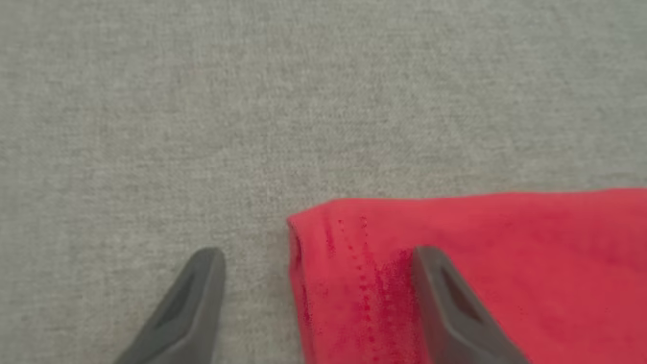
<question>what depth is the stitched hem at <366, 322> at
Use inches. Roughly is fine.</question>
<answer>4 inches</answer>
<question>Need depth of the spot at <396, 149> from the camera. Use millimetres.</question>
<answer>130 millimetres</answer>
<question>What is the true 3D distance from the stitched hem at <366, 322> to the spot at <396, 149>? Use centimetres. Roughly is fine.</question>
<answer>5 centimetres</answer>
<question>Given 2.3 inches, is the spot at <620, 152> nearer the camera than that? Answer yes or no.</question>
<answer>No</answer>
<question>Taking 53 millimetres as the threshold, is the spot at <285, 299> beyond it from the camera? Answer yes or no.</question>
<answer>Yes</answer>
